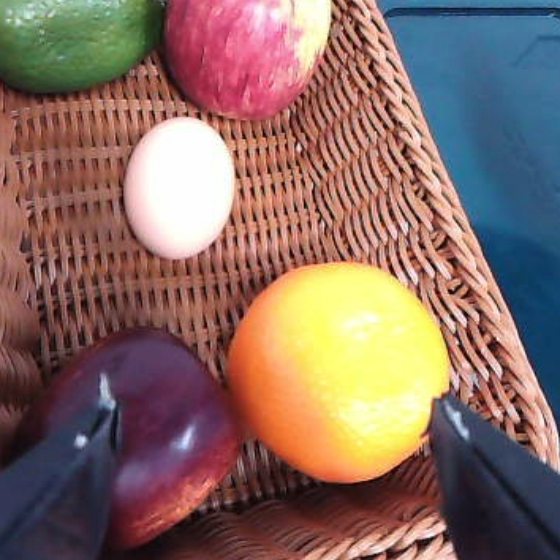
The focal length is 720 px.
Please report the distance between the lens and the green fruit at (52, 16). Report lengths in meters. It's roughly 0.278 m from the lens.
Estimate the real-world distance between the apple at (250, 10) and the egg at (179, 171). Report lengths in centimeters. approx 7.0 cm
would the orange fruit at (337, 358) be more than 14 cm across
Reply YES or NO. NO
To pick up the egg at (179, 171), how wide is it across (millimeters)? I'd say 42 mm.
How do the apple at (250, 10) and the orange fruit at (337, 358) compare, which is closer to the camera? The orange fruit is nearer the lens.
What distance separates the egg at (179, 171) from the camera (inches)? 10.7 in from the camera.
